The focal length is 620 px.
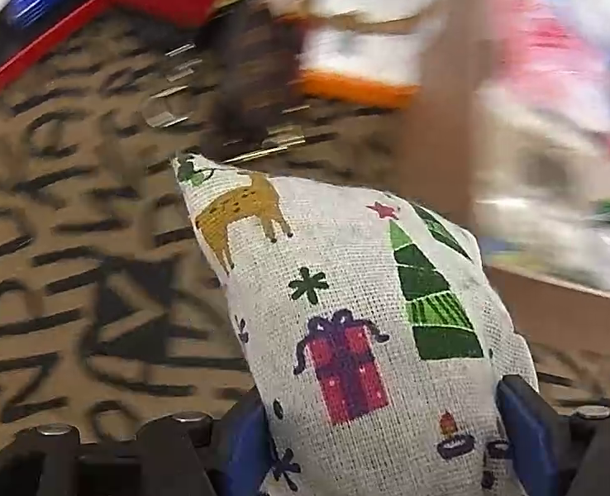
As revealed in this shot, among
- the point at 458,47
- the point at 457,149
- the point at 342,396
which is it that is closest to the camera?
the point at 342,396

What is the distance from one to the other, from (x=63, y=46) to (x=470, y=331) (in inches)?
12.42

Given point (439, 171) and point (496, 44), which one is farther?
point (496, 44)

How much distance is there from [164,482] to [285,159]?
0.29 m

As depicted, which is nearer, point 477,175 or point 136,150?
point 477,175

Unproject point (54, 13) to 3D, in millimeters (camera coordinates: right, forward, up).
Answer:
(-153, 328, 137)

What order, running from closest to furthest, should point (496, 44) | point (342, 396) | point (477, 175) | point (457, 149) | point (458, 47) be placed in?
point (342, 396)
point (477, 175)
point (457, 149)
point (458, 47)
point (496, 44)

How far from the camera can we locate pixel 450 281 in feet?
0.43

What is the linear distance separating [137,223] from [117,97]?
78 mm

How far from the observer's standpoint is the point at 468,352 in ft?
0.40

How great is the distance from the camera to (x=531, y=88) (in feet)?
1.10

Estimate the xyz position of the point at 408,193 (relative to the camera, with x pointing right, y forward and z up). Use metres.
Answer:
(0.058, 0.343, 0.031)

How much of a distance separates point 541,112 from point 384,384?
0.29 meters

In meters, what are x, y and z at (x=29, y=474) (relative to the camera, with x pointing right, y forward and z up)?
(-0.044, 0.085, -0.035)

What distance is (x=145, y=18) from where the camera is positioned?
13.41 inches

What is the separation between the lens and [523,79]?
0.33 m

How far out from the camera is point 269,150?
1.178 ft

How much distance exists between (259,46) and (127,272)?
0.14 metres

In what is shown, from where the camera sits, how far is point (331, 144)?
37.5cm

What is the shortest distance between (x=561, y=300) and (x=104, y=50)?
29.5 cm

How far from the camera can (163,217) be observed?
0.33m

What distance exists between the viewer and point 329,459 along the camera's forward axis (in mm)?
116
